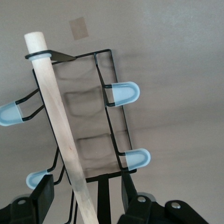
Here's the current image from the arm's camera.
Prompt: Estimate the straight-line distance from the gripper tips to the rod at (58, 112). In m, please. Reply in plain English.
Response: Approximately 0.068 m.

